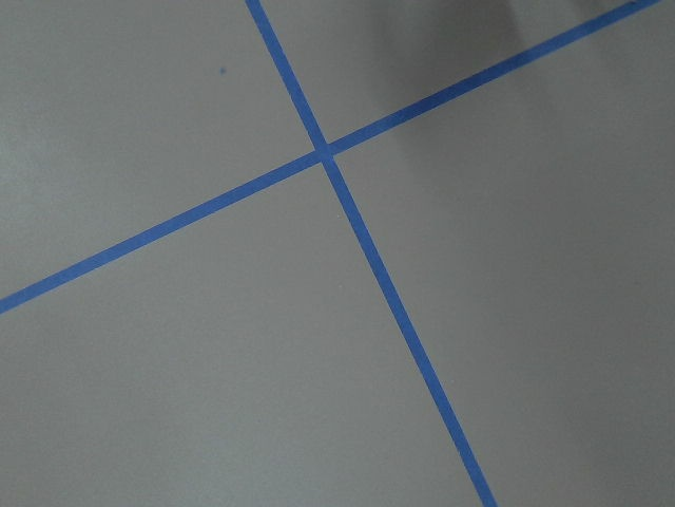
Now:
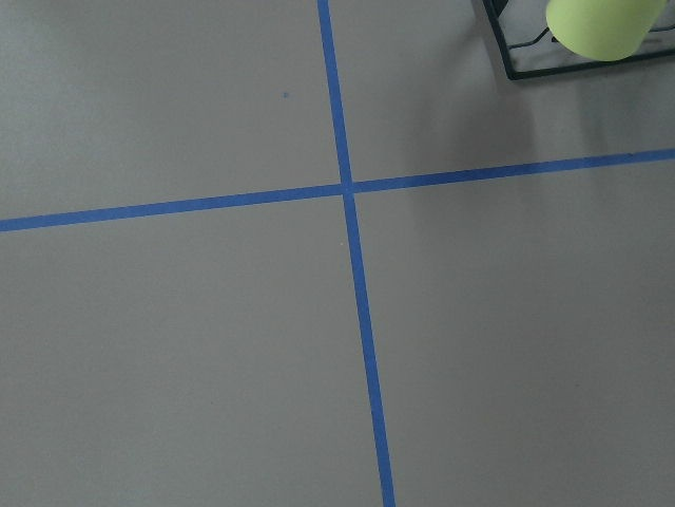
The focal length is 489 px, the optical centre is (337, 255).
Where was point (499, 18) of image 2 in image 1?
out of view
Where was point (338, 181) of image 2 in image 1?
[311, 148]
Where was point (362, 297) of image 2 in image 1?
[377, 265]
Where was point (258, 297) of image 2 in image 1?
[270, 300]
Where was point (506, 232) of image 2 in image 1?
[514, 142]
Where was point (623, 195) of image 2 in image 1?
[636, 54]
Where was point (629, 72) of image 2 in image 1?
out of view
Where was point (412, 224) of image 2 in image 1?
[407, 168]
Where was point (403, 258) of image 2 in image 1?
[408, 208]
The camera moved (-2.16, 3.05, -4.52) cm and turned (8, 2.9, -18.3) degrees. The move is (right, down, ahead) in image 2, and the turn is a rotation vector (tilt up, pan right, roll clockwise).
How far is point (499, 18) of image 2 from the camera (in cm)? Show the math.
In image 1: out of view, so can't triangulate
Depth by eye ~ 46.3 cm
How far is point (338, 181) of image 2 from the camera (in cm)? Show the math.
In image 1: (311, 148)
Lens distortion: small
With the camera's turn undone = (311, 148) rotated by (-8, -2.9, 18.3) degrees = (311, 210)
Parallax in y = 210 - 181 = 29 px
Pixels from centre = 210 - 255 = -45 px
Depth = (focal length * move down - pixels from centre * move ahead) / parallax = (489 * 3.05 - (-45) * (-4.52)) / 29 = (1491.45 - 203.4) / 29 = 1288.05 / 29 = 44.4 cm
